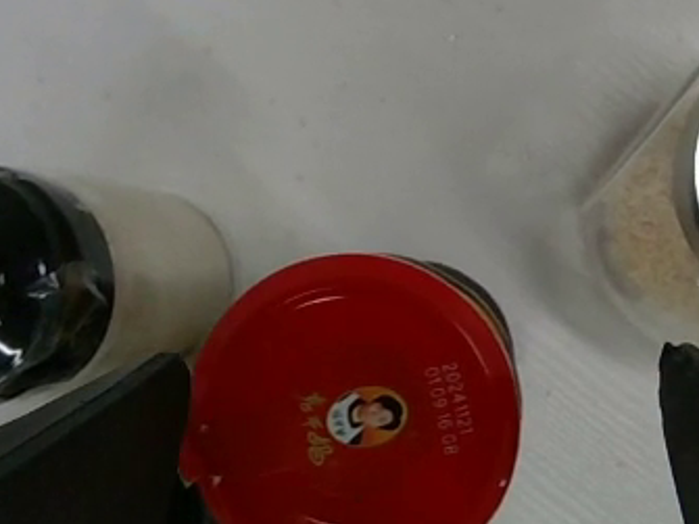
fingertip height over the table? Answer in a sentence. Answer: The drop is 142 millimeters.
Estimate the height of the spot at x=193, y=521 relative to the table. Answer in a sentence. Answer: It's 109 millimeters up.
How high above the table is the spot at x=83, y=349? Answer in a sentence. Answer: Its height is 96 millimeters.
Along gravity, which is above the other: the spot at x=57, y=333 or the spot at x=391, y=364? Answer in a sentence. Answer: The spot at x=391, y=364 is higher.
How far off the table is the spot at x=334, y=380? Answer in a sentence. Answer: Its height is 134 millimeters.
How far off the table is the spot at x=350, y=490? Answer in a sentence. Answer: Its height is 135 millimeters.
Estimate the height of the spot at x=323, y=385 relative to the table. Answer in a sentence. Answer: It's 134 millimeters up.
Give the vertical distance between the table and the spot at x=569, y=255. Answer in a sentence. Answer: It's 0 millimeters up.
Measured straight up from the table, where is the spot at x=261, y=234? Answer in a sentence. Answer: Its height is 0 millimeters.
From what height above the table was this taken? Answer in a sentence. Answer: The camera is at 291 millimeters.
